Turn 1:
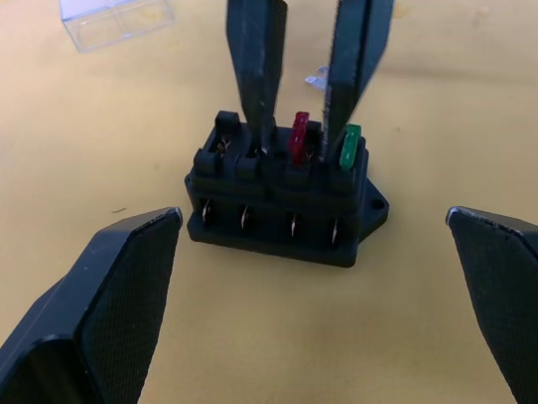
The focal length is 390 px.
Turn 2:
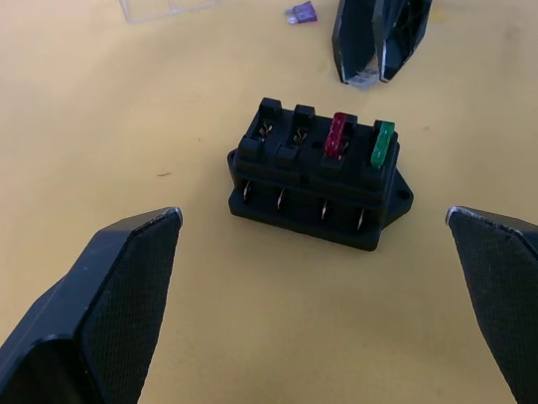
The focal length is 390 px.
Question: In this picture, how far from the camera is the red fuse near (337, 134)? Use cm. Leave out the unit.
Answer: 14.3

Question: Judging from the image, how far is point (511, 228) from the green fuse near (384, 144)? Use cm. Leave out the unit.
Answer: 7.0

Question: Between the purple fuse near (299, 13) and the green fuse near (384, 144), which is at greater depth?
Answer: purple fuse

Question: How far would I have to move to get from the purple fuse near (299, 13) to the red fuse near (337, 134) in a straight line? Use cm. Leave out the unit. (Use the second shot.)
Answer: 14.8

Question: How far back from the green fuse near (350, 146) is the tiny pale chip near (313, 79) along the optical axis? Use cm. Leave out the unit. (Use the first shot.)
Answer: 7.8

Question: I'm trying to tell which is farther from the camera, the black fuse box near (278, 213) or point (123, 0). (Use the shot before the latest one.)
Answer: point (123, 0)

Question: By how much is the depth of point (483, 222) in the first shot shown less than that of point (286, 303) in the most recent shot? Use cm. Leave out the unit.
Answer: 6.8

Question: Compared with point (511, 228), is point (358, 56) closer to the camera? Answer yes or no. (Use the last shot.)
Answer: no

